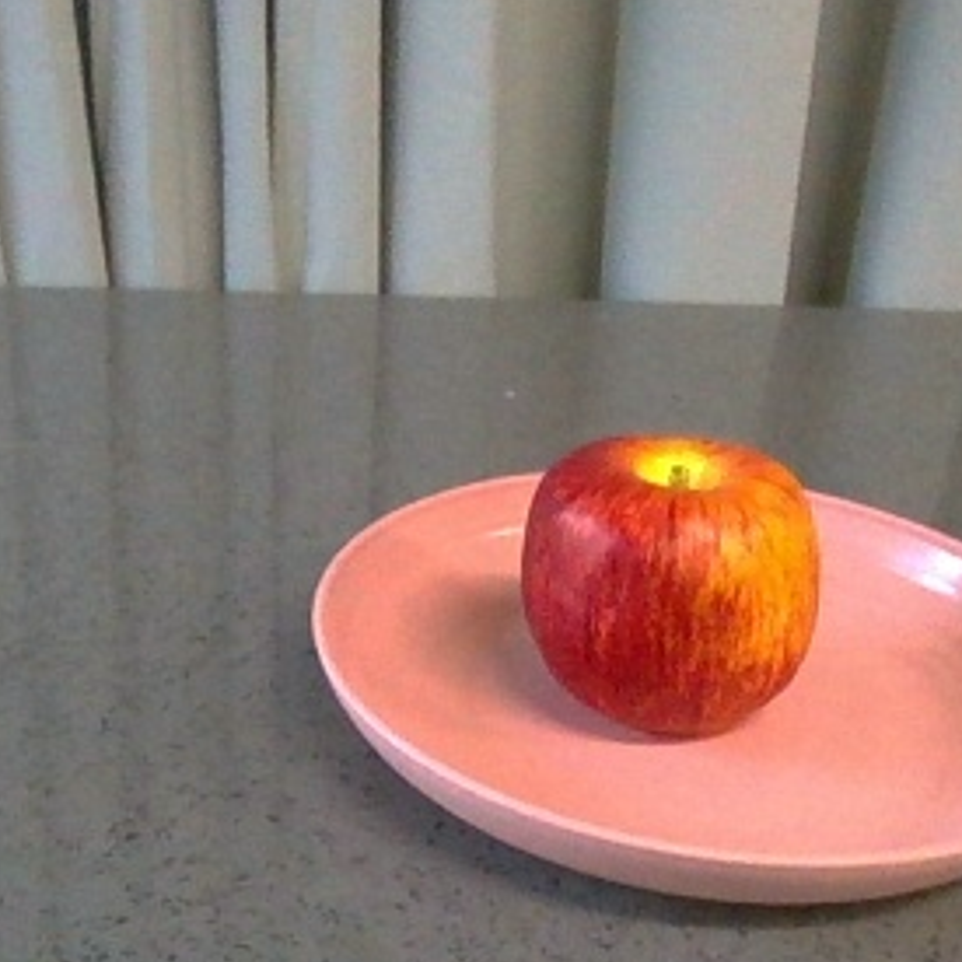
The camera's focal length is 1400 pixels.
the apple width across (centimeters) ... 6.8
